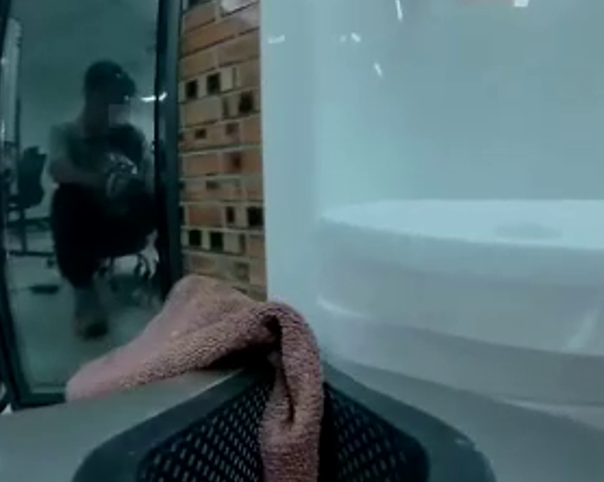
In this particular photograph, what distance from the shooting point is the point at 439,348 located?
0.102 metres

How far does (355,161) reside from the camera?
12.4cm

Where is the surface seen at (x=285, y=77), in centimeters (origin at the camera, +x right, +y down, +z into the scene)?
(-0.6, -6.3, 11.5)

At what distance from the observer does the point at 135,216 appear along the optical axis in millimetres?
556

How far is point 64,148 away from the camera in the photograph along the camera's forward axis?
48.7 centimetres

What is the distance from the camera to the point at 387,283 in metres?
0.107

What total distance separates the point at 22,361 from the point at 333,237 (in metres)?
0.727

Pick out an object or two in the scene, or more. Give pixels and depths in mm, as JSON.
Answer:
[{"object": "cloth", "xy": [292, 430], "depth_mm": 86}]

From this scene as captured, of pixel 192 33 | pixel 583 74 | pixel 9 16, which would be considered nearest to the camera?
pixel 583 74

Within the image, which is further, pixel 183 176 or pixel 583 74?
pixel 183 176

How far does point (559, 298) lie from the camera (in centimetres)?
8.0

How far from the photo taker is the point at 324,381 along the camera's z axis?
90mm

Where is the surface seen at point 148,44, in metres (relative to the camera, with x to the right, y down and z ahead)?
(-0.282, -0.355, 0.500)

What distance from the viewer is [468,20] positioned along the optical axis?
10.2 centimetres

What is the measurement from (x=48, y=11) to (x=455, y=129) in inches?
28.19

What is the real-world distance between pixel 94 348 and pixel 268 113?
64.7cm

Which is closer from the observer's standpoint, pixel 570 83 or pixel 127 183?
pixel 570 83

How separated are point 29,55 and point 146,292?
496mm
